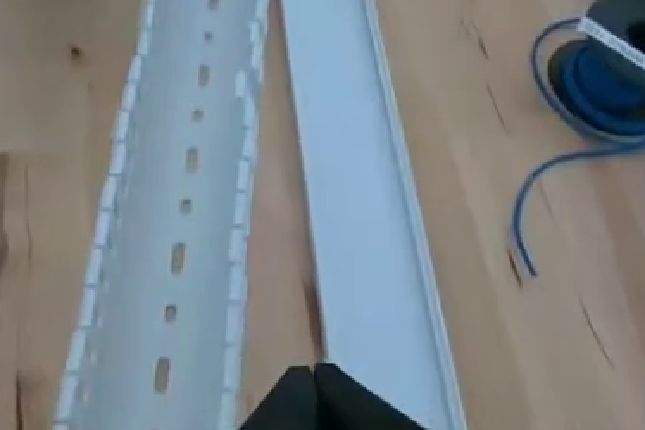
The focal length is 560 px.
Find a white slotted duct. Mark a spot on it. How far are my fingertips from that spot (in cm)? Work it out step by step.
Where the fingertips would meet: at (313, 380), depth ≈ 10.9 cm
White slotted duct: at (150, 384), depth ≈ 21.4 cm
Forward = object depth − fingertip depth = 21.4 − 10.9 = 10.5 cm
Right of the fingertips ≈ -5.2 cm
Down from the fingertips ≈ 1.9 cm
Straight-line distance = √(forward² + right² + down²) = √(10.5² + (-5.2)² + 1.9²) = 11.9 cm
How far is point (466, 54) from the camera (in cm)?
30.9
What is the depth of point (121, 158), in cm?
24.7
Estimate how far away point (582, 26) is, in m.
0.283
